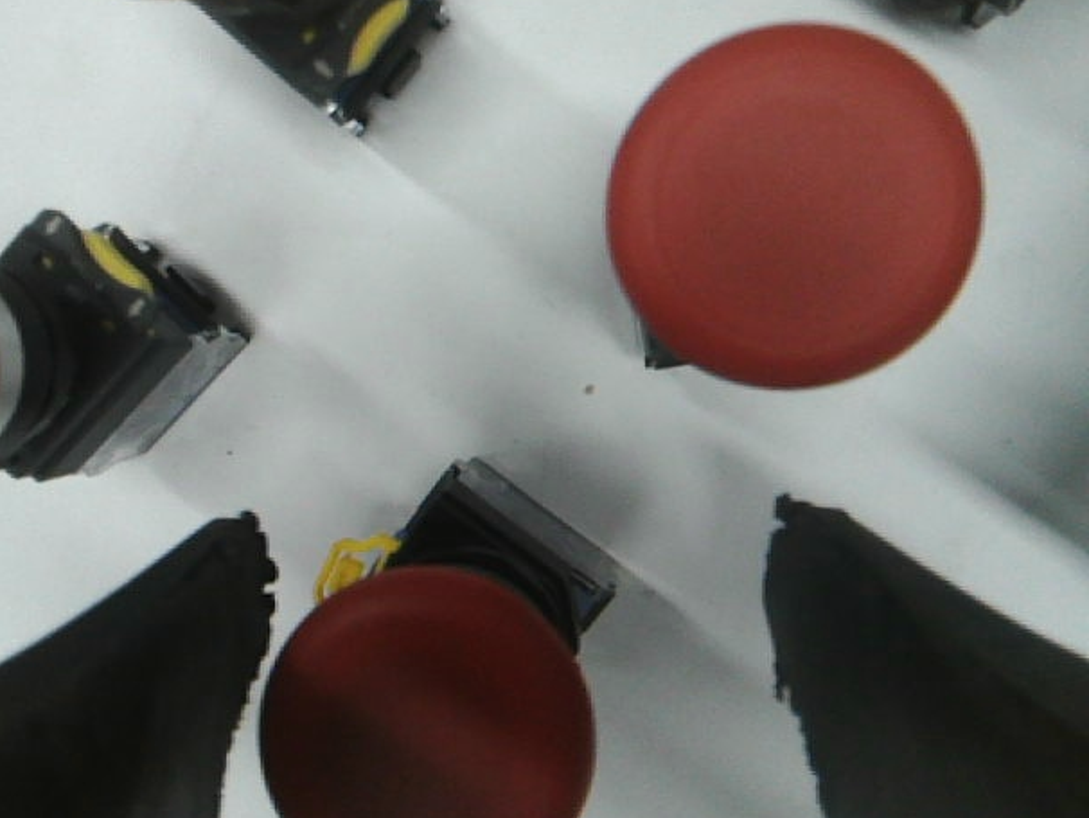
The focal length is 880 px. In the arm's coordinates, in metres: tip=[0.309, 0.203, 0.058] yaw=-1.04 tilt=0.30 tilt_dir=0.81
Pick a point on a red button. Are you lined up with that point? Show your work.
Red button: at (430, 705)
Spot straight below the gripper: (512, 623)
Error right in the image ≈ -0.008 m
Error up in the image ≈ -0.004 m
Image right, in the arm's axes = (cos(yaw), sin(yaw)) = (cos(-1.04), sin(-1.04)) = (0.506, -0.862)
Image up, in the arm's axes = (-sin(yaw), cos(yaw)) = (0.862, 0.506)
Move = error right × image right + error up × image up = -0.008 × (0.506, -0.862) + (-0.004) × (0.862, 0.506) = (-0.007, 0.005) m
Target = tip + move = (0.309, 0.203) + (-0.007, 0.005) = (0.302, 0.208) m
Length of the move = √((-0.007)² + 0.005²) = 0.009 m
Lined up (within 0.02 m)? 0.009 < 0.02, so yes
